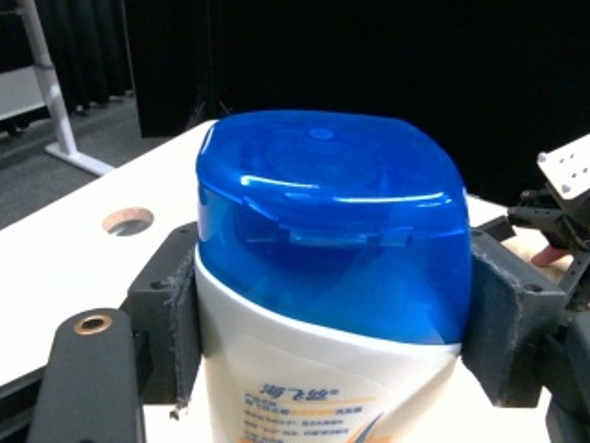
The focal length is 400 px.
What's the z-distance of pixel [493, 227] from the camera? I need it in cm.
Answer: The depth is 37.4 cm.
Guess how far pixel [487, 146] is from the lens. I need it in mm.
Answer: Depth: 879 mm.
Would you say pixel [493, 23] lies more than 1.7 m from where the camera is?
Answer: Nope
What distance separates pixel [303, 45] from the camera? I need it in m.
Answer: Roughly 1.123 m from the viewpoint.
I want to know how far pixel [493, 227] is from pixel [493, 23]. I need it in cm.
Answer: approx 59.4 cm
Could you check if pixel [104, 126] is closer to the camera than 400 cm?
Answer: Yep
